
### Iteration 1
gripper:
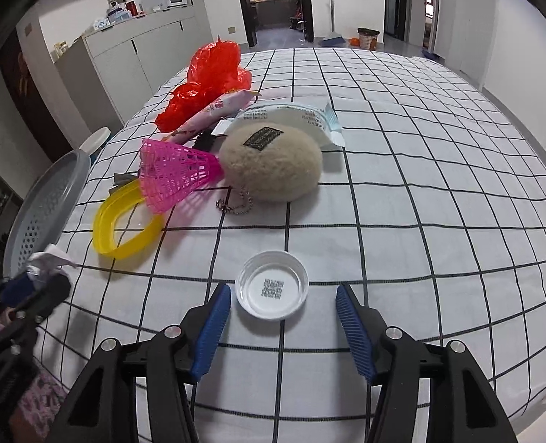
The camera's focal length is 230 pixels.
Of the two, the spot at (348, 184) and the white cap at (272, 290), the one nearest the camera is the white cap at (272, 290).
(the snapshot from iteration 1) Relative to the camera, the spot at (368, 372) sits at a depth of 5.9 centimetres.

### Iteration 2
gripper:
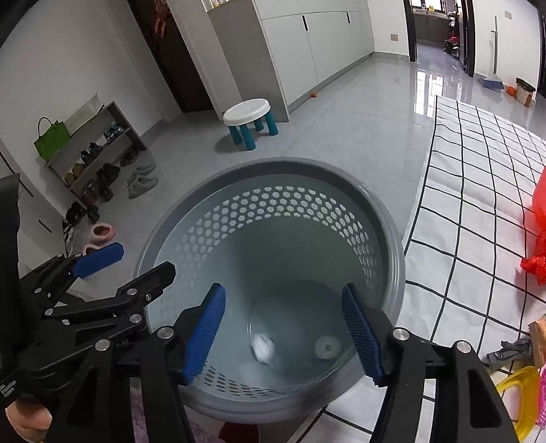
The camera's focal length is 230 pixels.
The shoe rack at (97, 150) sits 145.4 centimetres from the camera.
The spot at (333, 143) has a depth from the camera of 105.7 centimetres.
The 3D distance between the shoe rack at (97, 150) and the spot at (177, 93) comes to 101.5 centimetres.

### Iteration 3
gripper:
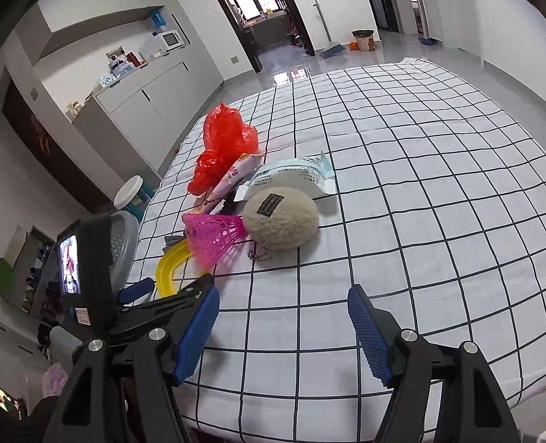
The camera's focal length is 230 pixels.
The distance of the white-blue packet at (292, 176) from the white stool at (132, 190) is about 131.2 centimetres.
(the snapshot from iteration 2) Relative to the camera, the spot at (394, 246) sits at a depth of 15.3 centimetres.
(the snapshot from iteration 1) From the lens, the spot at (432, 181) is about 15.8 centimetres away.
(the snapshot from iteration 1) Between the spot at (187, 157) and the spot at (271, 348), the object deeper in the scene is the spot at (187, 157).
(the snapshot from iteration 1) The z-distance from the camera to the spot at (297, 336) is 11.0 centimetres.
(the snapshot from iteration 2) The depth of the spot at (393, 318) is 12.7 centimetres.
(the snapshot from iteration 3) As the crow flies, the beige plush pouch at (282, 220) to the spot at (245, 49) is 320.0 centimetres.
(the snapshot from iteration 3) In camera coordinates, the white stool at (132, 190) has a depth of 119.5 centimetres.
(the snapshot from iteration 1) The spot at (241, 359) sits 10.6 centimetres from the camera.
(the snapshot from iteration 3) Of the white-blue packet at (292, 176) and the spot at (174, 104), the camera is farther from the spot at (174, 104).
